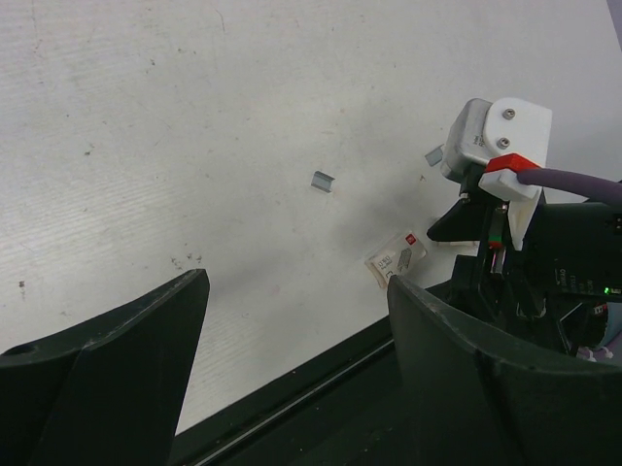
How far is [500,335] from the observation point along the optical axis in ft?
0.282

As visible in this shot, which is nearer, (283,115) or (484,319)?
(484,319)

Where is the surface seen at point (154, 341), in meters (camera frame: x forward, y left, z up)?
(0.101, 0.041, -0.028)

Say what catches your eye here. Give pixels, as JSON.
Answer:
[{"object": "clear staple box", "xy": [397, 260]}]

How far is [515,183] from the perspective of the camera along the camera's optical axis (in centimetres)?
17.9

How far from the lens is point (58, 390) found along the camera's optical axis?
6.3 cm

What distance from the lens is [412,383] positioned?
0.110 metres

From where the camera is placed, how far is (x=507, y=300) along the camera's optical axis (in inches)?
9.27

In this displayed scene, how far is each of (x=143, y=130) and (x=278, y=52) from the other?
134mm

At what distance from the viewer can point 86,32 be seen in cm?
27.1

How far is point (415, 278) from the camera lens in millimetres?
373

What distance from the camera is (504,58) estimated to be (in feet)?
1.457

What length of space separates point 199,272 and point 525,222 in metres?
0.173

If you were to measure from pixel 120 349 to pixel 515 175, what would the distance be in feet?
0.579

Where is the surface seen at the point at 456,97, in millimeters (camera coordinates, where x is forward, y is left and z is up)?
(408, -159, 151)

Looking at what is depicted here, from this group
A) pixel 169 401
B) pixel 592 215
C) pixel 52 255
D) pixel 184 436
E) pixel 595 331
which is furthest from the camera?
pixel 595 331

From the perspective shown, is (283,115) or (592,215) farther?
(283,115)

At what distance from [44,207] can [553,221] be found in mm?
325
